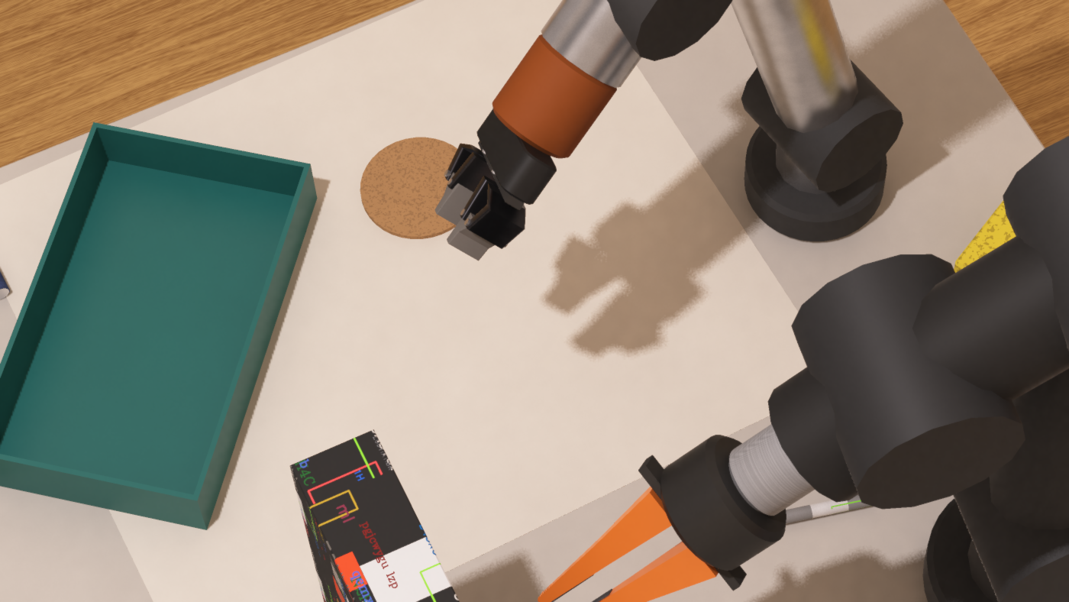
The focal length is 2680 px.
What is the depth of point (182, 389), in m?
1.91
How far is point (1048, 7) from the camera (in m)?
3.19
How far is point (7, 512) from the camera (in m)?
1.87
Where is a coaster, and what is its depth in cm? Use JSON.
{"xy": [408, 187], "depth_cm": 198.9}
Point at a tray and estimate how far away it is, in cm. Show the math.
Position in the image: (150, 323)
Endpoints: (84, 503), (204, 144)
Size in pixels = sqrt((204 - 84)^2 + (503 - 144)^2) = 379 px
True size ≈ 28.4 cm
Distance = focal length * true size / size in pixels = 2680 * 28.4 / 379 = 200.8 cm
